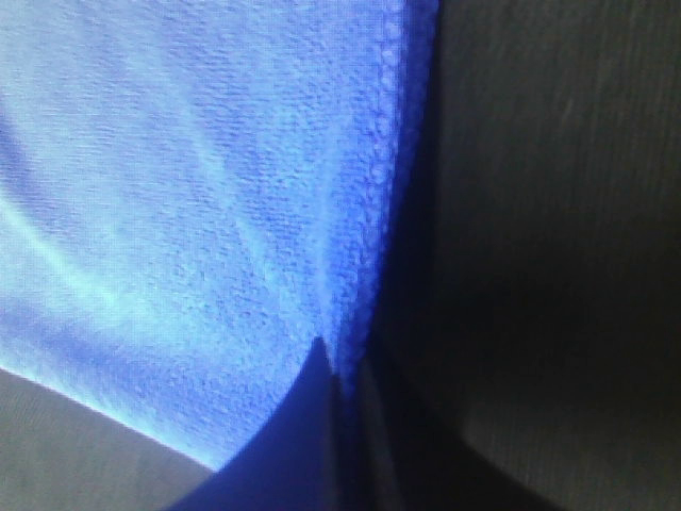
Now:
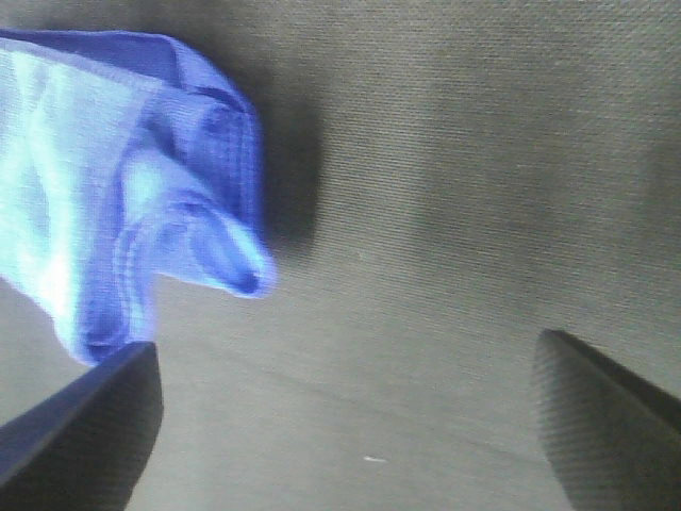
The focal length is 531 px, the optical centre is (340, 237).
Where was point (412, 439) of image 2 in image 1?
out of view
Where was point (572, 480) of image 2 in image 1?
on the gripper
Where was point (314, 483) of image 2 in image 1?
out of view
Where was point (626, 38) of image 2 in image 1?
out of view
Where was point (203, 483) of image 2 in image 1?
out of view
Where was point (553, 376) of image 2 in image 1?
on the gripper
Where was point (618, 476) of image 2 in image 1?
on the gripper
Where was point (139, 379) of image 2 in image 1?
on the gripper
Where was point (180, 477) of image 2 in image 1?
out of view
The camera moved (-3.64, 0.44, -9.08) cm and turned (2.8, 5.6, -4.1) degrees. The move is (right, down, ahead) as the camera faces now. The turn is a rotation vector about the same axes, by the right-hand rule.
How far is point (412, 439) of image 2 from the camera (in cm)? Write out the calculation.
Same point in image 1: out of view, so can't triangulate
Depth by eye ≈ 22.6 cm
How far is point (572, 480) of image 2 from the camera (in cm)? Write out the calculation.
Same point in image 1: it moves with the camera, so can't triangulate
Depth by eye ≈ 10.3 cm
